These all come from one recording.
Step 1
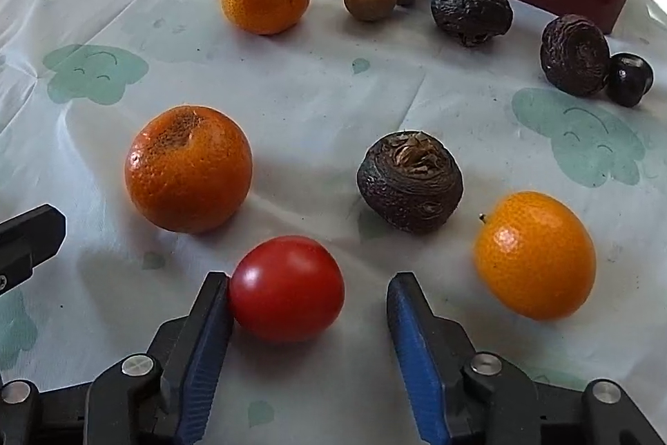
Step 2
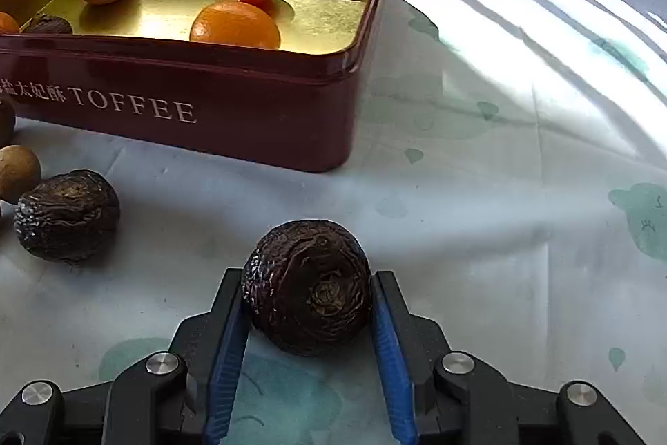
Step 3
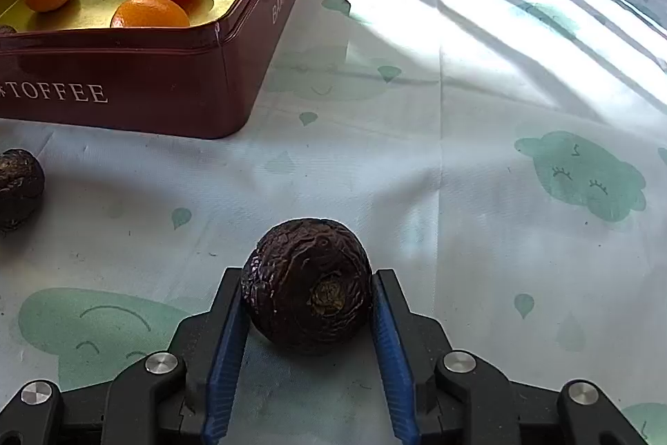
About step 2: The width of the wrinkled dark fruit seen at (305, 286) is 0.03 metres.
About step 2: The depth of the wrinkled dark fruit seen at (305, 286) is 0.10 metres.
